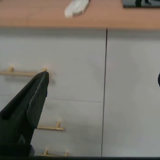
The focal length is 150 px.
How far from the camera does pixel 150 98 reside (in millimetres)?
393

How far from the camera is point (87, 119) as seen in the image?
1.679 ft

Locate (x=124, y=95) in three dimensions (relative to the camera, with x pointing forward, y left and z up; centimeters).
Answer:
(40.2, -12.6, -4.5)

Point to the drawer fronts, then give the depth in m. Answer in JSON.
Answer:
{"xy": [62, 110], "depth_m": 0.492}

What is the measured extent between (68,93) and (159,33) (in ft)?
0.917

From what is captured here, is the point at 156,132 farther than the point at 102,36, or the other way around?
the point at 156,132

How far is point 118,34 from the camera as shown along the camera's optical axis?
0.925 feet

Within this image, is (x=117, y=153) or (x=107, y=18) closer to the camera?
(x=107, y=18)

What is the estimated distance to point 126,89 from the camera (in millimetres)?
382

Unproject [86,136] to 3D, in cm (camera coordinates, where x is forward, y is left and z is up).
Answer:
(59.6, -2.7, -23.2)

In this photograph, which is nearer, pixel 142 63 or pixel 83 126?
pixel 142 63

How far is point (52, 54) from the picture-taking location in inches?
13.54

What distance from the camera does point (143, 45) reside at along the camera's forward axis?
28.8cm

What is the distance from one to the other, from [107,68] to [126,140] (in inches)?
14.90

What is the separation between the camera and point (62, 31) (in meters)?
0.300

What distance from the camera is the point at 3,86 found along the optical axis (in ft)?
1.479

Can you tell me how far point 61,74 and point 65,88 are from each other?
2.08 inches

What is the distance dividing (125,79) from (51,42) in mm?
197
